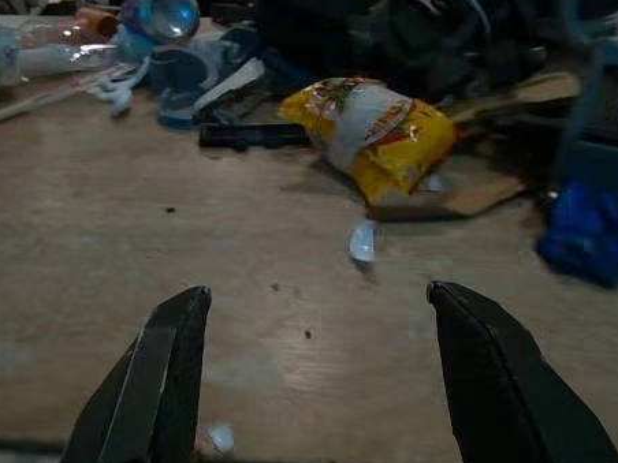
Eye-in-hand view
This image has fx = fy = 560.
How broad is the yellow snack bag near (382, 137)? Use cm. Answer: 6.1cm
Looking at this photo, what's the depth of the yellow snack bag near (382, 137)? Use cm. Answer: 34.6cm
